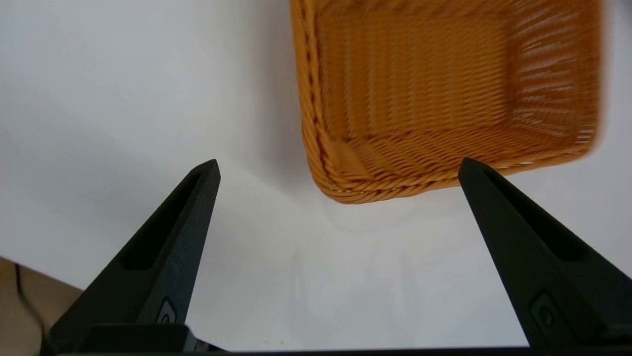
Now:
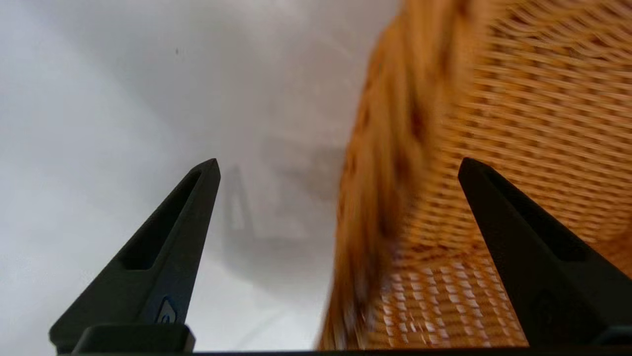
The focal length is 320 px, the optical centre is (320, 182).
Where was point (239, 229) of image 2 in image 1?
[260, 144]
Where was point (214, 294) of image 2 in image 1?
[253, 198]
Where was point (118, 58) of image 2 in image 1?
[189, 51]
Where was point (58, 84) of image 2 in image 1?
[164, 67]
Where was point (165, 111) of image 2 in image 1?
[212, 74]
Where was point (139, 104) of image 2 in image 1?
[200, 72]
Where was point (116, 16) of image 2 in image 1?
[188, 32]
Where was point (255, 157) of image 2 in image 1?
[260, 95]
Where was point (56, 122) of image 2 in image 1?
[162, 87]
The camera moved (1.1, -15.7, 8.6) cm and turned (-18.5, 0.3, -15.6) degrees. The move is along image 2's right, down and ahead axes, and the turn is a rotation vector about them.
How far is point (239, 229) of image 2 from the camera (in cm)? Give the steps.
In image 1: (260, 144)
Lens distortion: small
Without the rotation = (260, 144) rotated by (18.5, -0.3, 15.6) degrees = (281, 15)
Disparity in y = 15 - 229 = -214 px
Pixels from centre = 15 - 182 = -167 px
Depth = (focal length * move down - pixels from centre * move ahead) / disparity = (320 * (-15.7) - (-167) * 8.6) / (-214) = (-5024 - (-1436.2)) / (-214) = -3587.8 / (-214) = 16.8 cm
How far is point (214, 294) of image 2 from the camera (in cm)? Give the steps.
In image 1: (253, 198)
Lens distortion: small
Without the rotation = (253, 198) rotated by (18.5, -0.3, 15.6) degrees = (261, 73)
Disparity in y = 73 - 294 = -221 px
Pixels from centre = 73 - 182 = -109 px
Depth = (focal length * move down - pixels from centre * move ahead) / disparity = (320 * (-15.7) - (-109) * 8.6) / (-221) = (-5024 - (-937.4)) / (-221) = -4086.6 / (-221) = 18.5 cm
